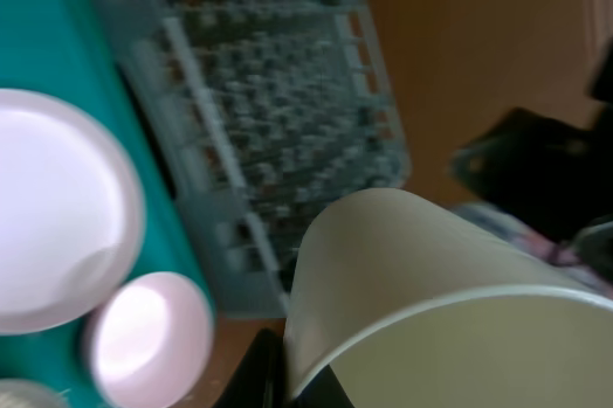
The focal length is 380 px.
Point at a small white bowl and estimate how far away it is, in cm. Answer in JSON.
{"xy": [149, 337], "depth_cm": 37.6}
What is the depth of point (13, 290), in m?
0.290
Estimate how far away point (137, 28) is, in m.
0.348
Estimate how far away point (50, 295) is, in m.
0.310
